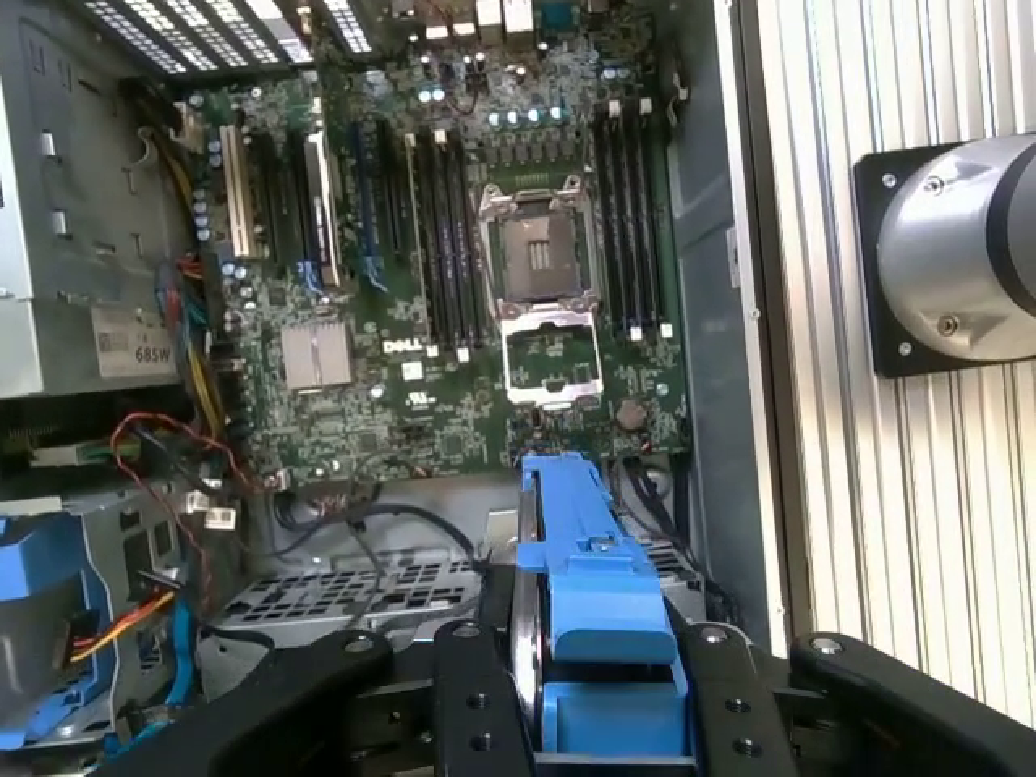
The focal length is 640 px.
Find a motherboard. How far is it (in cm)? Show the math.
Position in the image: (433, 222)
Opposite edges: (204, 258), (668, 219)
Span in the image = √((668 − 204)² + (258 − 219)²) = 466 px
True span ≈ 31.5 cm
Depth = focal length × true span / span in the image = 640 × 31.5 / 466 = 43.3 cm
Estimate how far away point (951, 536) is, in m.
0.47
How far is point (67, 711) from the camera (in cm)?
33.3
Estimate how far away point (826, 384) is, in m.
0.47
